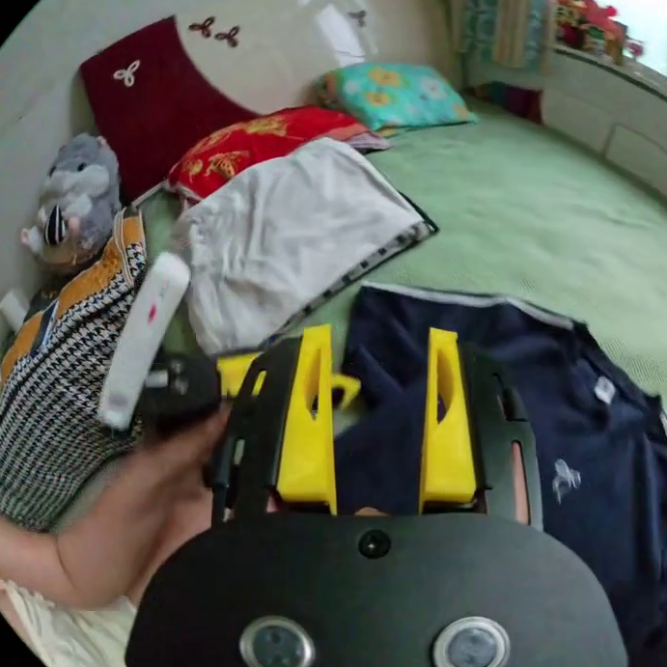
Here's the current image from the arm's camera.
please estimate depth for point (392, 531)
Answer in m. 0.045 m, roughly.
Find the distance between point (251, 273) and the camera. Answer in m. Around 0.342 m.
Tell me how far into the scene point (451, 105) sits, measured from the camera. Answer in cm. Somewhere near 68.4 cm.
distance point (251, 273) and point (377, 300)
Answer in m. Around 0.166 m, point to point.
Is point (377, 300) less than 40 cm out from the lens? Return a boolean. True
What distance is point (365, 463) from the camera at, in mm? The depth is 239 mm.
